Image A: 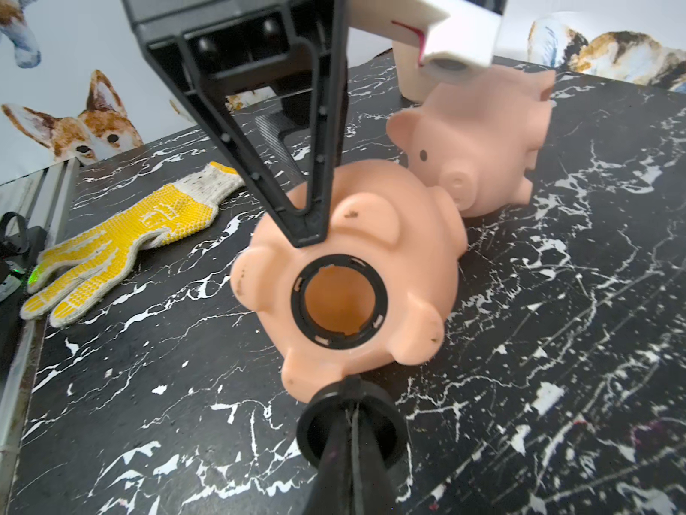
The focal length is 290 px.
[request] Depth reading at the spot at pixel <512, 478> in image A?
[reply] 5.3 inches
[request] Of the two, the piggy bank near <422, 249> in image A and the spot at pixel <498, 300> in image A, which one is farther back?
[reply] the spot at pixel <498, 300> in image A
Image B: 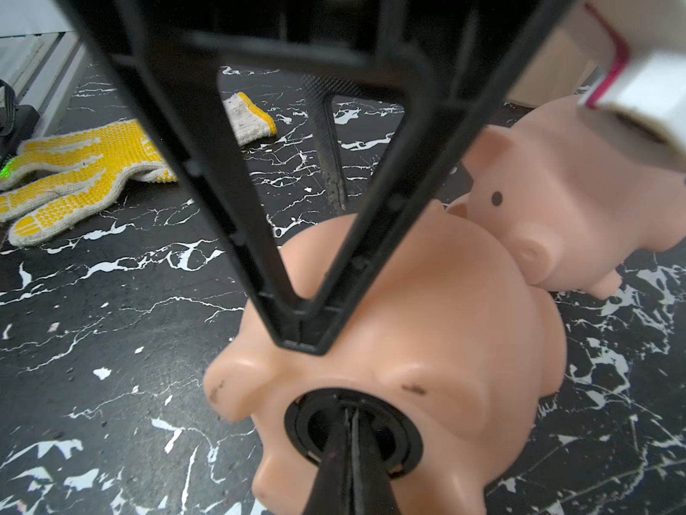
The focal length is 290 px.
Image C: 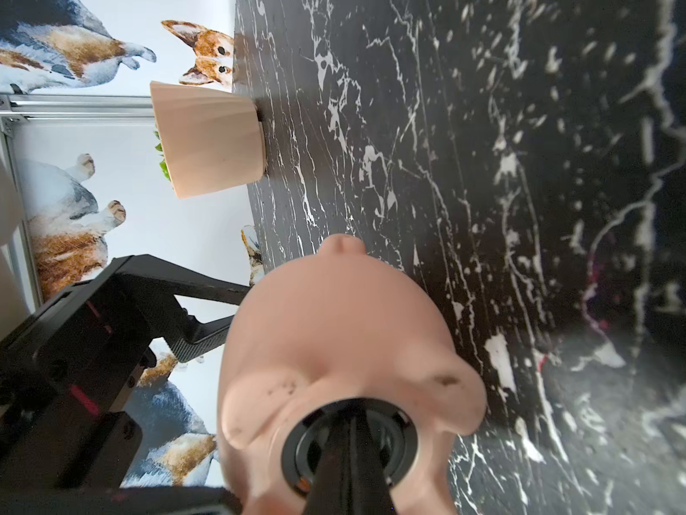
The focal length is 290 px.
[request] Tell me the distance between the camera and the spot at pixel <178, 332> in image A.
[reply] 8.9 inches
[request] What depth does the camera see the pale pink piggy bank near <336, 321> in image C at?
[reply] 3.3 inches
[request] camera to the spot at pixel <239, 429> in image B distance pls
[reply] 6.0 inches
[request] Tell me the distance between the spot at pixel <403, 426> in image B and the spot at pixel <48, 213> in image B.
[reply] 11.4 inches
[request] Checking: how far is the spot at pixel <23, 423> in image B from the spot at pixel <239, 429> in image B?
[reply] 4.4 inches
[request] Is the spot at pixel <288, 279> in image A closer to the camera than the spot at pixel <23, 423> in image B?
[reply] yes
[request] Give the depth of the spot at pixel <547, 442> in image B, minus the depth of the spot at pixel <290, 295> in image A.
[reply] 0.8 inches
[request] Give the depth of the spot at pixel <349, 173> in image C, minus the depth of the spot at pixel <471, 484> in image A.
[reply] 2.3 inches
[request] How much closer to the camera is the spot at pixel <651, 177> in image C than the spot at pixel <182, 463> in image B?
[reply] 3.2 inches
